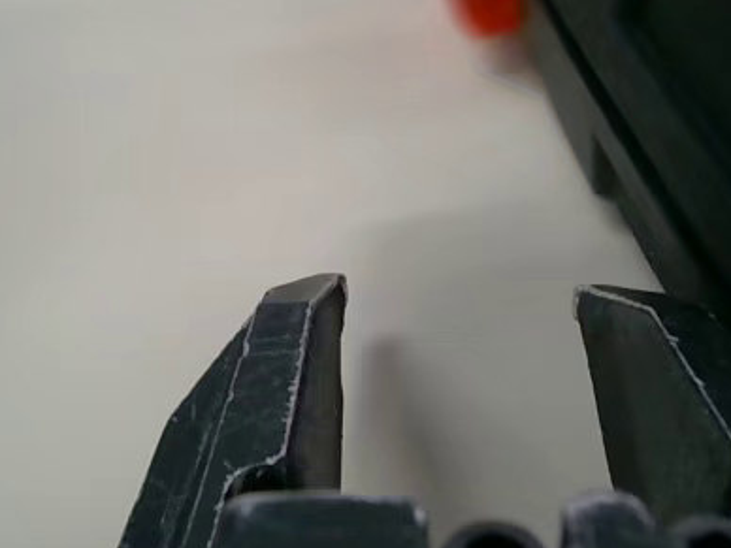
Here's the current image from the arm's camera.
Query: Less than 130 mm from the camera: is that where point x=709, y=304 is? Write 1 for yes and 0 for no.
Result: 1
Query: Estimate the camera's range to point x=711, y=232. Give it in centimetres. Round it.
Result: About 8 cm from the camera.
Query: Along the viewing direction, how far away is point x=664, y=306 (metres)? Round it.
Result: It's 0.08 m away.
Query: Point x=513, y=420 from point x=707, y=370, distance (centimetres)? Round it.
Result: Best guess: 4 cm.
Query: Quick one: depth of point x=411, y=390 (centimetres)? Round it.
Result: Estimated at 11 cm.
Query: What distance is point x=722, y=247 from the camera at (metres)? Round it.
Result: Roughly 0.08 m from the viewpoint.
